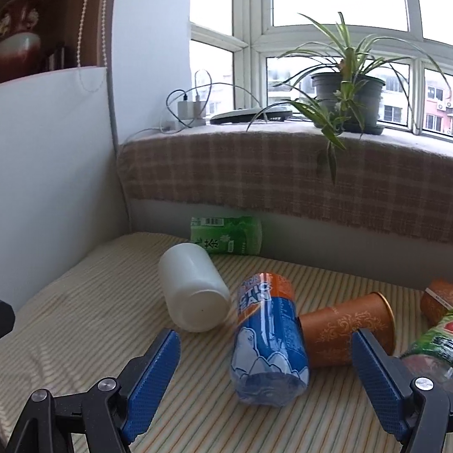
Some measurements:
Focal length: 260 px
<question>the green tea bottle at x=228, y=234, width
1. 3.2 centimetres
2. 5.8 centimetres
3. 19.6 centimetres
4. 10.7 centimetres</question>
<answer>2.</answer>
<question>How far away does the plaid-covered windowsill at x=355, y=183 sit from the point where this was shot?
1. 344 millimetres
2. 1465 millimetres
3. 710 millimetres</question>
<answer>1.</answer>
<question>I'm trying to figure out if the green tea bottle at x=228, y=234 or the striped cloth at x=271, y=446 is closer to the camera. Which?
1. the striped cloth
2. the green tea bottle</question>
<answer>1.</answer>
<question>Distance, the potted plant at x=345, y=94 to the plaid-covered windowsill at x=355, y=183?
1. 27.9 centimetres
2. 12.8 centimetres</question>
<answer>2.</answer>
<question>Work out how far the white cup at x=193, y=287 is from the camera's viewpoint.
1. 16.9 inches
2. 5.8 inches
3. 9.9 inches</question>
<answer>3.</answer>
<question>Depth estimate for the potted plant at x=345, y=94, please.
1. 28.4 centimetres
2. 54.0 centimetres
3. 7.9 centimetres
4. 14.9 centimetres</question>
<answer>1.</answer>
